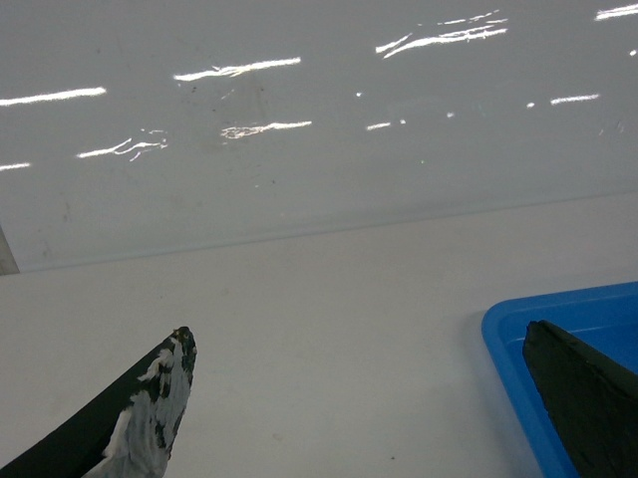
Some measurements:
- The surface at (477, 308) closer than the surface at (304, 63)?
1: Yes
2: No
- 1
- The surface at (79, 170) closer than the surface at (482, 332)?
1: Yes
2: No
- 2
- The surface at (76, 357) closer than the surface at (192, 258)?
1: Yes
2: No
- 1
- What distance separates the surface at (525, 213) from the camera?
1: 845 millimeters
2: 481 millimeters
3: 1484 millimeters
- 2
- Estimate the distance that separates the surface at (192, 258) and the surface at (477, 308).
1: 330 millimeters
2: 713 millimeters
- 1
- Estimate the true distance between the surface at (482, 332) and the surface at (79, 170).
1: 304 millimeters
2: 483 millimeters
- 2
